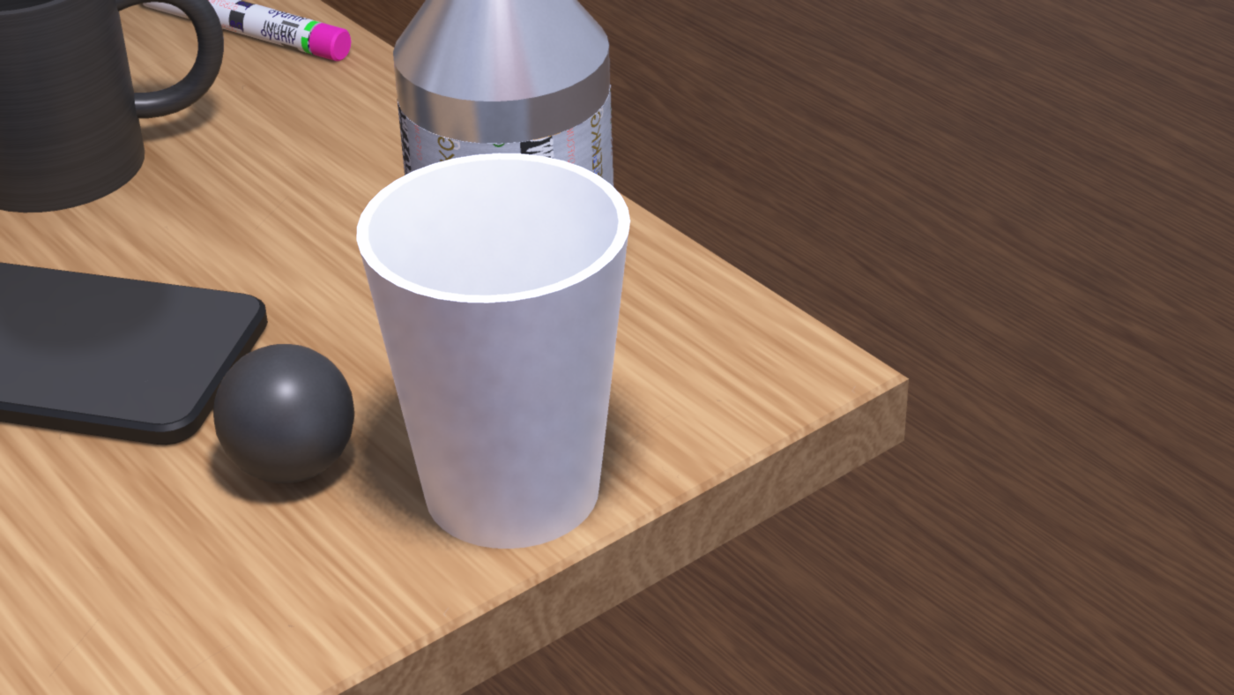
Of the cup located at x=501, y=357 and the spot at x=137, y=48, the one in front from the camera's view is the cup located at x=501, y=357.
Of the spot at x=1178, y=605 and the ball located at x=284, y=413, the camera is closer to the ball located at x=284, y=413.
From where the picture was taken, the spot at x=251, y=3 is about 0.873 m away.
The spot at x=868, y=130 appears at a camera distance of 2.434 m.
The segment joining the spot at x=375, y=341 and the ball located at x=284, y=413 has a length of 0.091 m.
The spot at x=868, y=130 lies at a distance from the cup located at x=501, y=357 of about 1.924 m.
